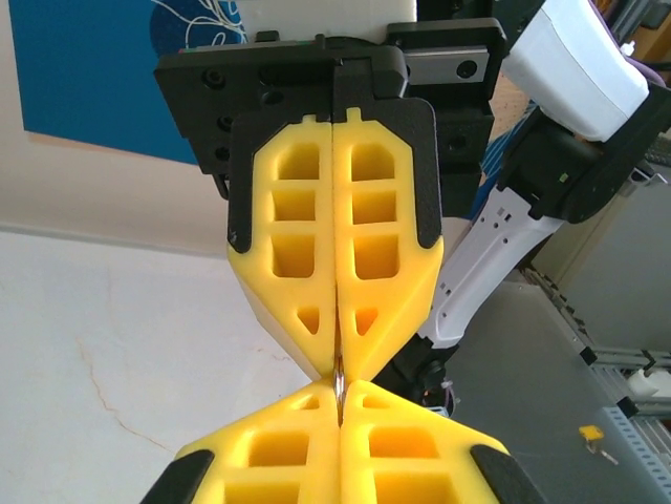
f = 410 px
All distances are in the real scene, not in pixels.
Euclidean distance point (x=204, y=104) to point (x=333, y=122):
4 cm
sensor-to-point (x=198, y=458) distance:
6 cm
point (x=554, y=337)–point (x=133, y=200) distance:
84 cm
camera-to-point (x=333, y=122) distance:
10 cm
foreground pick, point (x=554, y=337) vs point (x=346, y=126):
Point (x=346, y=126)
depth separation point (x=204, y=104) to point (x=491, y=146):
61 cm
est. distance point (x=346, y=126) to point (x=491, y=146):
70 cm
